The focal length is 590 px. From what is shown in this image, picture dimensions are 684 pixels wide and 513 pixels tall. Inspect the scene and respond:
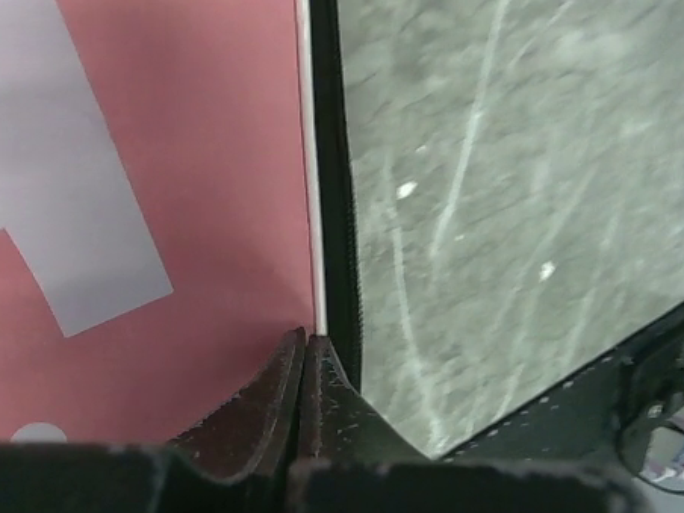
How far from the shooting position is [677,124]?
321 millimetres

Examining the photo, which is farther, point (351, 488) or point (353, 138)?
point (353, 138)

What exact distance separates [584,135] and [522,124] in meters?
0.047

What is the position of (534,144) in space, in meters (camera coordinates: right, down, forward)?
(0.081, -0.047, 0.253)

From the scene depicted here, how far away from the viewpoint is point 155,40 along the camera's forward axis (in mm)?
136

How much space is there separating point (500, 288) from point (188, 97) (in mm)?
172

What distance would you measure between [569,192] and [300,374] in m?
0.208

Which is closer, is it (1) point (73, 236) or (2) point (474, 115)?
(1) point (73, 236)

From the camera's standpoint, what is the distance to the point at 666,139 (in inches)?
12.58

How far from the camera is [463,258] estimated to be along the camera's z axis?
24.5 cm

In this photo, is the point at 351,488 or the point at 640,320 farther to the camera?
the point at 640,320

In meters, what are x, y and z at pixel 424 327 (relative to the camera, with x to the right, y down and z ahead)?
(0.034, 0.029, 0.243)

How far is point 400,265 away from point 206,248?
0.297ft

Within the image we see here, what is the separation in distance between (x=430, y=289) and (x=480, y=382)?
0.222 feet

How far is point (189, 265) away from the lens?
153mm

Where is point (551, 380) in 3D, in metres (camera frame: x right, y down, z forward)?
(0.113, 0.067, 0.318)

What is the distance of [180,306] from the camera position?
0.506ft

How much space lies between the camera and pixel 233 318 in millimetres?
162

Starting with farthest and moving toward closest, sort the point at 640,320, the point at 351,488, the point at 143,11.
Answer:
the point at 640,320, the point at 143,11, the point at 351,488

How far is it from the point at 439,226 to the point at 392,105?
2.12 inches

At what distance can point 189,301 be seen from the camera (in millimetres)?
155

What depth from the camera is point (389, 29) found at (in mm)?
192

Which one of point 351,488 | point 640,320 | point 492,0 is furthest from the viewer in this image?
point 640,320
